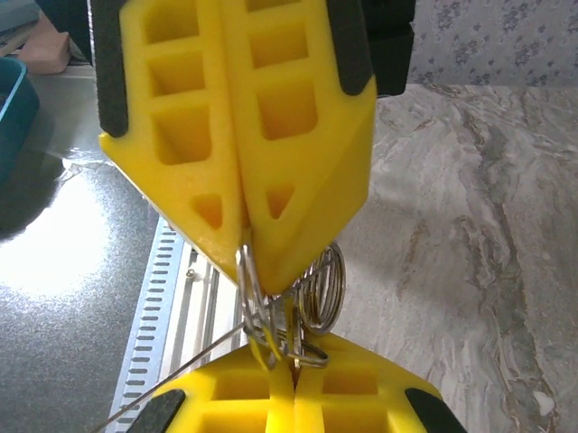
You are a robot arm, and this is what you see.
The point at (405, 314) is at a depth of 393 mm.
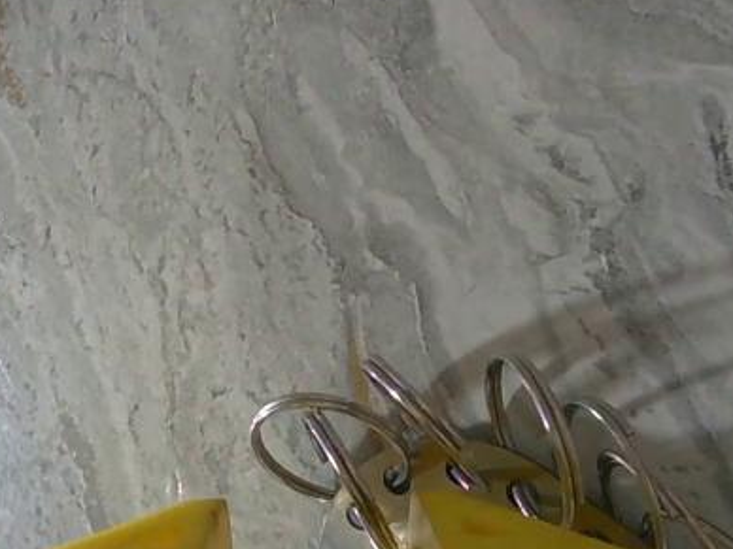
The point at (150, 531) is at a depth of 81 mm.
